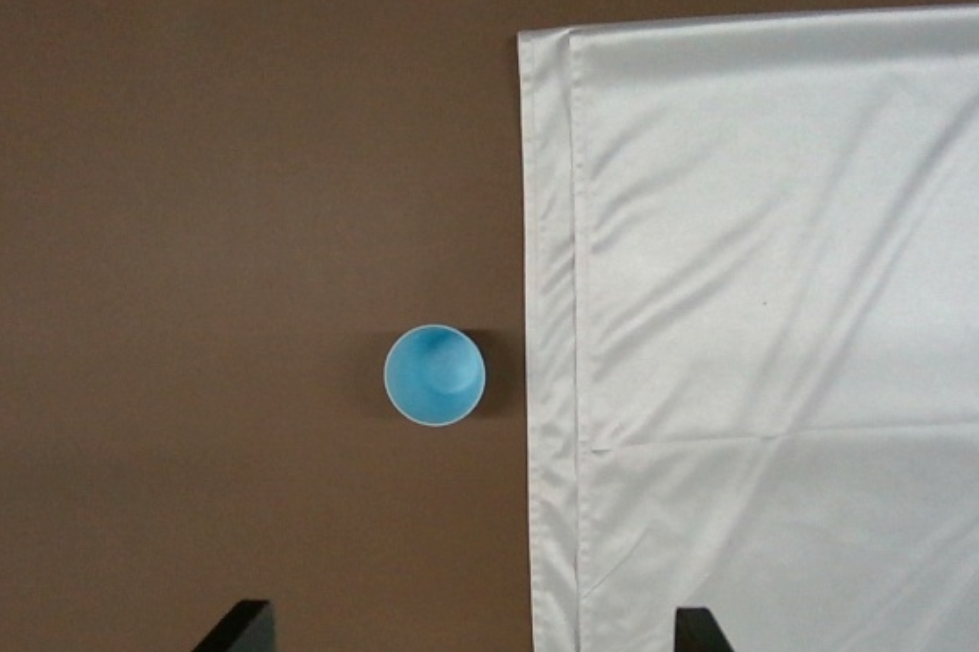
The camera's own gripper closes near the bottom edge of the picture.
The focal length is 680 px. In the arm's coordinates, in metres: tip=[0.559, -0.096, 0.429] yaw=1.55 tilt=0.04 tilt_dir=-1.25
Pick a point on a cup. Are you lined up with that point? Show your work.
Cup: at (435, 376)
Spot straight below the gripper: (528, 400)
Error right in the picture ~ -0.081 m
Error up in the picture ~ 0.022 m
Picture right, in the arm's axes = (cos(yaw), sin(yaw)) = (cos(1.55), sin(1.55)) = (0.021, 1.000)
Picture up, in the arm's axes = (-sin(yaw), cos(yaw)) = (-1.000, 0.021)
Move = error right * picture right + error up * picture up = -0.081 * (0.021, 1.000) + 0.022 * (-1.000, 0.021) = (-0.024, -0.081) m
Goal = tip + move = (0.559, -0.096) + (-0.024, -0.081) = (0.535, -0.177) m
Length of the move = sqrt((-0.024)**2 + (-0.081)**2) = 0.084 m
Lined up (within 0.02 m)? 0.084 >= 0.02, so no
